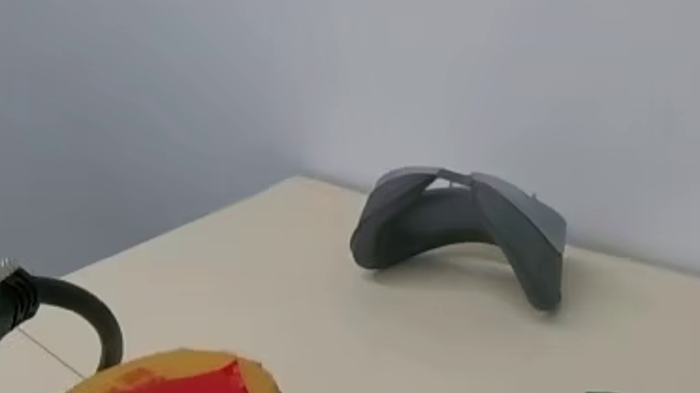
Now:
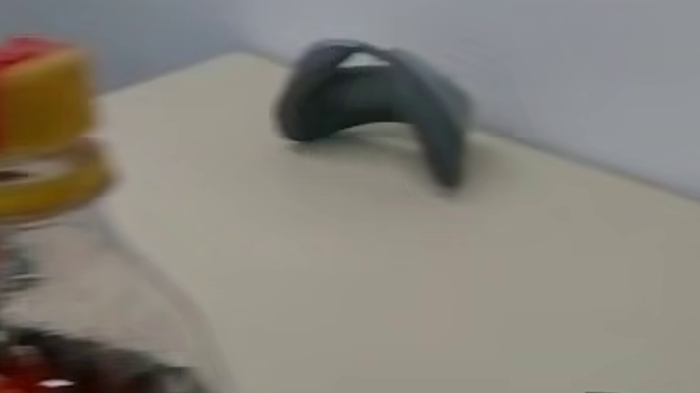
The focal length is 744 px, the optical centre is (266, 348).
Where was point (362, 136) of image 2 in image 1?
[441, 257]
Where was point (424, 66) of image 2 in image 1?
[511, 189]
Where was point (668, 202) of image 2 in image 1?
out of view
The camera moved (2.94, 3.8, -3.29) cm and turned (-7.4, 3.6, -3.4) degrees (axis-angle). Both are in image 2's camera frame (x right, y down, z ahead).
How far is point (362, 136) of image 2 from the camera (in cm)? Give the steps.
Same point in image 1: (441, 257)
Lens distortion: small
Corrected for the turn = (441, 257) rotated by (7.4, -3.6, 3.4) degrees = (404, 169)
Parallax in x = 404 − 362 = 42 px
Pixels from centre = 404 − 266 = 138 px
Depth = (focal length × move right − pixels from centre × move ahead) ÷ parallax = (744 × 2.94 − 138 × (-3.29)) ÷ 42 = (2187.36 − (-454.02)) ÷ 42 = 2641.38 ÷ 42 = 62.9 cm
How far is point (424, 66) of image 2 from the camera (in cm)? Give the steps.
Same point in image 1: (511, 189)
Lens distortion: small
Corrected for the turn = (511, 189) rotated by (7.4, -3.6, 3.4) degrees = (480, 103)
Parallax in x = 480 − 424 = 56 px
Pixels from centre = 480 − 266 = 214 px
Depth = (focal length × move right − pixels from centre × move ahead) ÷ parallax = (744 × 2.94 − 214 × (-3.29)) ÷ 56 = (2187.36 − (-704.06)) ÷ 56 = 2891.42 ÷ 56 = 51.6 cm
